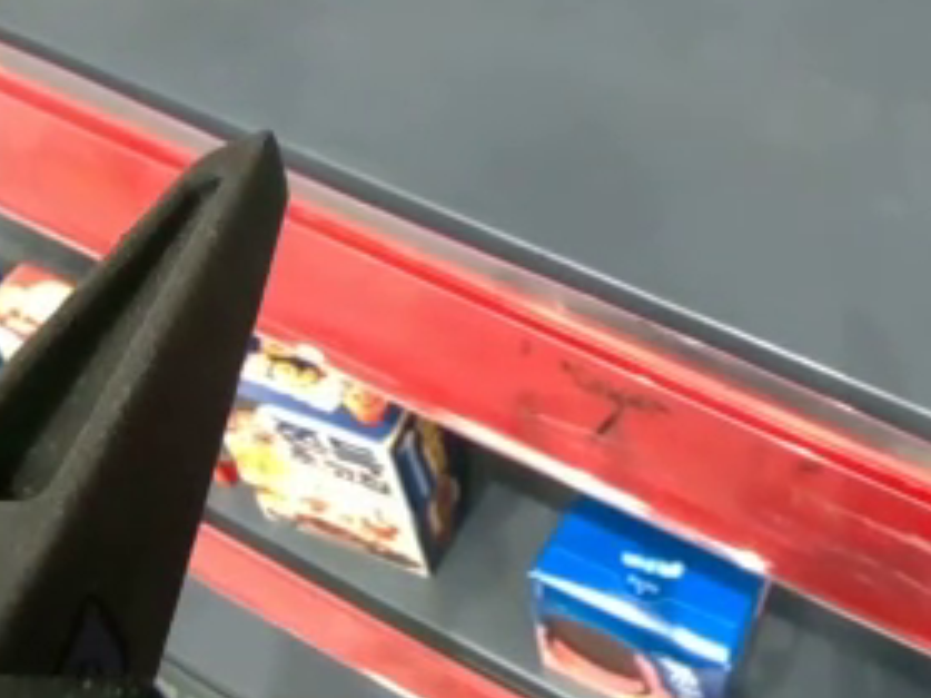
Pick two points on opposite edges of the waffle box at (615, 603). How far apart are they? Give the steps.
True size ~ 9.4 cm
Edge pixels: (536, 565), (736, 663)
Size in the image = sqrt((736 - 536)**2 + (663 - 565)**2) = 223 px
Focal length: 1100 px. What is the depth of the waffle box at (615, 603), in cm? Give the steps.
Distance from the camera = focal length * true size / size in the image = 1100 * 9.4 / 223 = 46.4 cm
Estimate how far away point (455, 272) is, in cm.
26.1
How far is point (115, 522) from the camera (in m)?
0.08
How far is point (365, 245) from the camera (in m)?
0.27
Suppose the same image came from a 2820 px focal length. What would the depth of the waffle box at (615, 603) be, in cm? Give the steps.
Distance from the camera = focal length * true size / size in the image = 2820 * 9.4 / 223 = 118.9 cm
